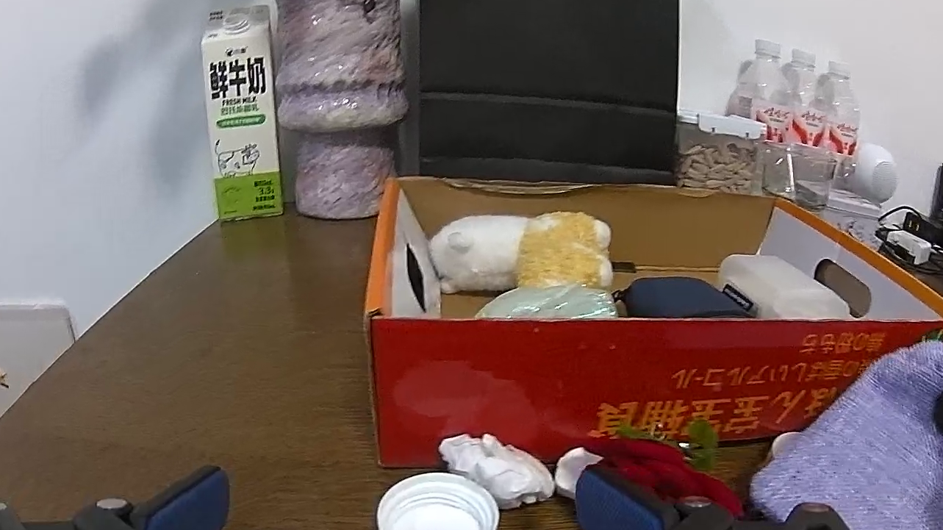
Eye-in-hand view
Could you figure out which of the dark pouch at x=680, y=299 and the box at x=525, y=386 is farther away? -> The dark pouch.
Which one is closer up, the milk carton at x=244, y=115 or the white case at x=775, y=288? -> The white case.
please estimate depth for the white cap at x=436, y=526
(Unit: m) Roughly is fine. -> Around 0.18 metres.
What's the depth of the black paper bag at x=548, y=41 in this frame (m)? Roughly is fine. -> Around 0.45 metres.
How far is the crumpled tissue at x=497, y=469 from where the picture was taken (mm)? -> Around 194 millimetres.
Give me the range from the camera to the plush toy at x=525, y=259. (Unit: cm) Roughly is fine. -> Around 32 centimetres.
